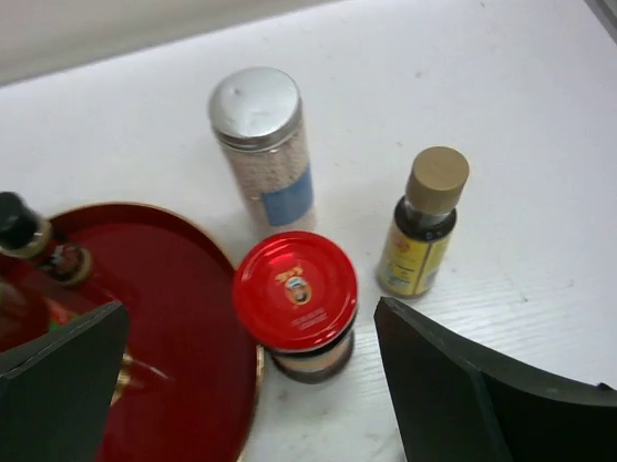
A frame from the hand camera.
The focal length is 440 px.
The white-capped jar seen at (256, 103) lies at roughly 26.7 centimetres from the camera.
Compared with the fingertips, the round red tray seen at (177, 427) sits off to the side by 6.2 centimetres left.
Measured sideways from the fingers, the position of the yellow-capped bottle seen at (423, 223) is 9.8 centimetres right.
The approach-axis offset between the TCP and the yellow-capped bottle seen at (423, 223) is 9.4 centimetres.
